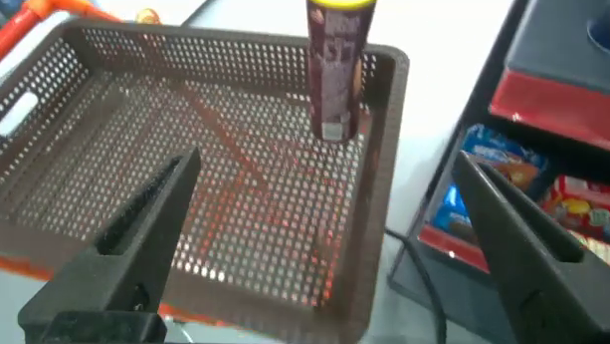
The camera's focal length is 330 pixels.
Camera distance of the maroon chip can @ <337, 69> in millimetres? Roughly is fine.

Depth: 318 mm.

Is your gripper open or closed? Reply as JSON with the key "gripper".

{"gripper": "open"}

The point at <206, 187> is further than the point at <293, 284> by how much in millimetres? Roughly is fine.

I'd say 80 mm.

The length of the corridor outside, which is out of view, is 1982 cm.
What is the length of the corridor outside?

The corridor outside is 1982 cm long.

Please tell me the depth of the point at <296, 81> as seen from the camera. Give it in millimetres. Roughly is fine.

Maybe 483 mm.

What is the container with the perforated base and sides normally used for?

Holding and carrying items

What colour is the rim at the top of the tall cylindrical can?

Yellow

